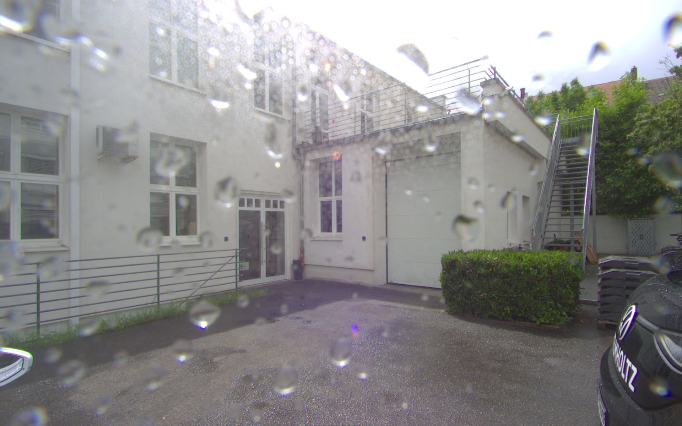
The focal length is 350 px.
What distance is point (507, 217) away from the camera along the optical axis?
8989 millimetres

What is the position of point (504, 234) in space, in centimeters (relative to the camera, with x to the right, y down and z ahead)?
(410, 35, 876)

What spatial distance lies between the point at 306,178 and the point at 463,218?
16.3 ft

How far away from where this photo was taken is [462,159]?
8.23m

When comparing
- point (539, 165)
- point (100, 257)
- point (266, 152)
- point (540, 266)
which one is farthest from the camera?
point (539, 165)

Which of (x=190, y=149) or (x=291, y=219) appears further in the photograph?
(x=291, y=219)

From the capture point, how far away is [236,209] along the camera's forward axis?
9426 millimetres

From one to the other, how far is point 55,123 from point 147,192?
80.8 inches

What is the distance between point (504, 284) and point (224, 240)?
668cm

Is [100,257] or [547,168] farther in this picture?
[547,168]

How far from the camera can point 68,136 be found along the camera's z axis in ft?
22.0

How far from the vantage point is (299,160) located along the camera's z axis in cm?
1121

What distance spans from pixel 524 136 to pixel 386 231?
14.7 ft

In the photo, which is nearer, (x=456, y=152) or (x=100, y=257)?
(x=100, y=257)

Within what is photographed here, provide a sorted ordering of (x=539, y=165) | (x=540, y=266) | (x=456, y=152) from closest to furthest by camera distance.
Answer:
(x=540, y=266)
(x=456, y=152)
(x=539, y=165)

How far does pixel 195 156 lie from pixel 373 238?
5.15m

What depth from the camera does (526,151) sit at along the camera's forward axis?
10.7 m

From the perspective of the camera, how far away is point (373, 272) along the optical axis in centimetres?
948

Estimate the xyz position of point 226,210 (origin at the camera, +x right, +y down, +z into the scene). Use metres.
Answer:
(-3.01, -0.22, 9.16)

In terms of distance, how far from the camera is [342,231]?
1061 cm

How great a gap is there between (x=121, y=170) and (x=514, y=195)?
9.87 meters

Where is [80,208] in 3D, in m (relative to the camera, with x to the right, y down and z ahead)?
(-4.97, -0.20, 6.65)

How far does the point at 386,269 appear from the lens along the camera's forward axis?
996 centimetres
